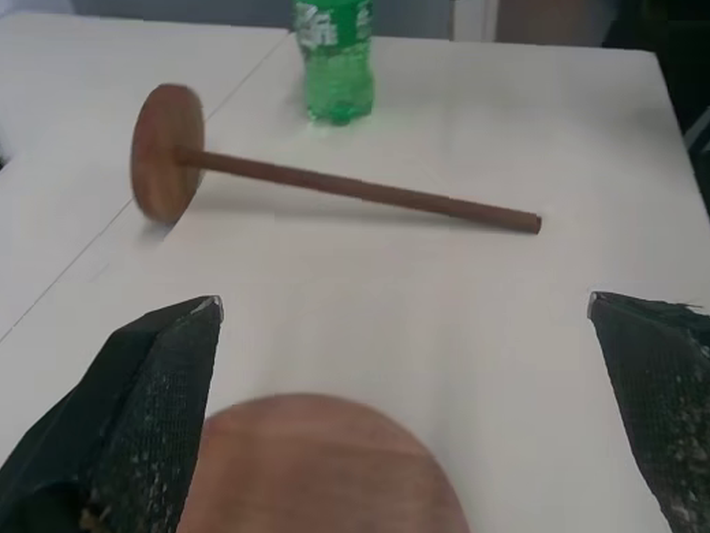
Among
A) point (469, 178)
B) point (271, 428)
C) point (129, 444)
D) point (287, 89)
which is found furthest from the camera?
point (287, 89)

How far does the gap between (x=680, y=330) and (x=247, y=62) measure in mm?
539

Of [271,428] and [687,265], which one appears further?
[687,265]

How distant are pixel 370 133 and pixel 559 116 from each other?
0.513ft

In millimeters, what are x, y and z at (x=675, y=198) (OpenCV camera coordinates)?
(216, -46, 358)

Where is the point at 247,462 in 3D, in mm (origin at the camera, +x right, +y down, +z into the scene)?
(-44, 82, 224)

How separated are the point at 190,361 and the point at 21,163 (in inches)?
17.16

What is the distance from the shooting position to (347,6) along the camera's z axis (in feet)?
1.234

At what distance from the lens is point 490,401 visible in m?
0.253

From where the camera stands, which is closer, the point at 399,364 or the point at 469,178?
the point at 399,364

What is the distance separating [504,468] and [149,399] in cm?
19.7

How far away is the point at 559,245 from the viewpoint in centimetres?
32.8

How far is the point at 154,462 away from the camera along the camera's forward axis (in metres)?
0.071

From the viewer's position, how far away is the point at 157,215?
1.119 feet

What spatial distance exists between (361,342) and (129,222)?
7.46 inches

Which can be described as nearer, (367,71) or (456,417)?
(456,417)

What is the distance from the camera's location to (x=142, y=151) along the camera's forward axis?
31.9 cm

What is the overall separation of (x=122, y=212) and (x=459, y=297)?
237mm

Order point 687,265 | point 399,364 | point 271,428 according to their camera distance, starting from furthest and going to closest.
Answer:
point 687,265 → point 399,364 → point 271,428

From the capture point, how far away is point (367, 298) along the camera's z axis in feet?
0.995

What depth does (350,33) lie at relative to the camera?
15.38 inches

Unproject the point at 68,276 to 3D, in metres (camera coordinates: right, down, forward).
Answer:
(-0.175, 0.006, 0.330)

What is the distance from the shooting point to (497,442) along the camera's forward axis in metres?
0.238
